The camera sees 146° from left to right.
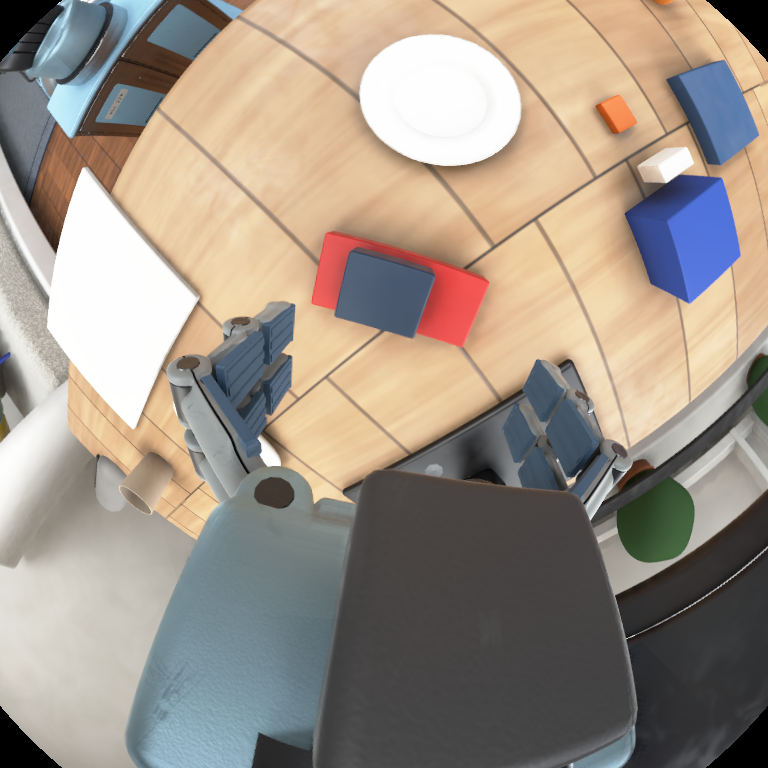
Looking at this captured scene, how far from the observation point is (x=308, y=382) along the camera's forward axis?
11.82 inches

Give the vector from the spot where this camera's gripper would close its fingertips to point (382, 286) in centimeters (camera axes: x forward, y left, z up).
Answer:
(4.7, 1.4, 5.9)

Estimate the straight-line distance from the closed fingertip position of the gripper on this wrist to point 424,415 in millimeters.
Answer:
169

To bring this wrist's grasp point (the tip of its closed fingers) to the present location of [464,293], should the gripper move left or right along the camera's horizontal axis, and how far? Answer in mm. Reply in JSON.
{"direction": "right", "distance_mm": 48}

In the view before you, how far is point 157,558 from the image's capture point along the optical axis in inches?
53.27

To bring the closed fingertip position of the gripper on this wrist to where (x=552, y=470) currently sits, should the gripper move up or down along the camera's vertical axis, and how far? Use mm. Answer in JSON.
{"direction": "down", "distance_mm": 44}

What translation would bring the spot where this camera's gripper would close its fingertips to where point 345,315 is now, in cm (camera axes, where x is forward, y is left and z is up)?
(6.0, 4.0, 4.2)

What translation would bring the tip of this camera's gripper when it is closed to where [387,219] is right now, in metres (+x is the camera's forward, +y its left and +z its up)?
(0.063, 0.010, 0.123)

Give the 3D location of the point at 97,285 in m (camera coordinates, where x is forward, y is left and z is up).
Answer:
(0.239, 0.354, 0.122)

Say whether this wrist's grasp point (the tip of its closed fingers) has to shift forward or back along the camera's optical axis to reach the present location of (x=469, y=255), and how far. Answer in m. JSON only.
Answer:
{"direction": "forward", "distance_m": 0.073}

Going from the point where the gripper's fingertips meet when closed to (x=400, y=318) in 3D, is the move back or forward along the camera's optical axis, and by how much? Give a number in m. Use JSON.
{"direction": "forward", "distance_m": 0.058}

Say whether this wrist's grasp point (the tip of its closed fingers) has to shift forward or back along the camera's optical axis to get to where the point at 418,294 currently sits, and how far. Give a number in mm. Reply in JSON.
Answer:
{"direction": "forward", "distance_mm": 48}

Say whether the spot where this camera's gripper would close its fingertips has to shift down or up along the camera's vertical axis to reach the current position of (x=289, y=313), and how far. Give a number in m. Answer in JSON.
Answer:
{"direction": "up", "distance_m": 0.025}

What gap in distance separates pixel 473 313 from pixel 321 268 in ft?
0.404

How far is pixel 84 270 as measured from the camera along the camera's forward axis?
227 mm

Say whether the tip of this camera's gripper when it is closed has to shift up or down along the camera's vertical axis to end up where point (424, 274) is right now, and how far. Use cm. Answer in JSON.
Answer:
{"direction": "up", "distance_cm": 6.6}

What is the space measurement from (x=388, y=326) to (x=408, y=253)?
0.057 metres

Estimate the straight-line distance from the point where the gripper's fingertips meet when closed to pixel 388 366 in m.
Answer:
0.135

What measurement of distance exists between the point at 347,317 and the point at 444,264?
0.083 m

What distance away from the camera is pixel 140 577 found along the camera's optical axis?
1.177 m
